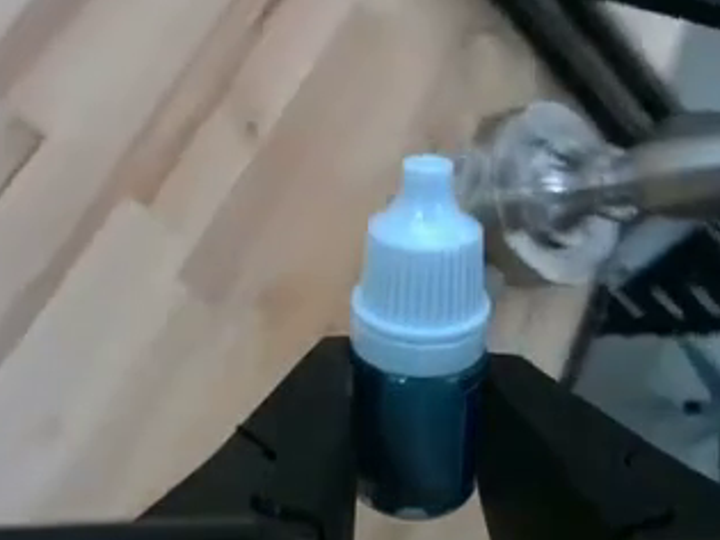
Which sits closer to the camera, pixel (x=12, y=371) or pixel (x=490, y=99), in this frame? That would be pixel (x=12, y=371).
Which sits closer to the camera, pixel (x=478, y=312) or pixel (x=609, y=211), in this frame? That would be pixel (x=478, y=312).
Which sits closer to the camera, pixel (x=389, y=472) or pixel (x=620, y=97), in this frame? That would be pixel (x=389, y=472).
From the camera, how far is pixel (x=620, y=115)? The camera is 0.576 meters from pixel (x=620, y=115).
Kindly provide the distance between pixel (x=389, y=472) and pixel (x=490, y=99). 0.451 meters
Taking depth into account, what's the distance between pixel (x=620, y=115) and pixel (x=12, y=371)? That's roughly 0.467 meters.
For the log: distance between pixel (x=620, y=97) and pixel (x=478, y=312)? Approximately 0.542 meters.
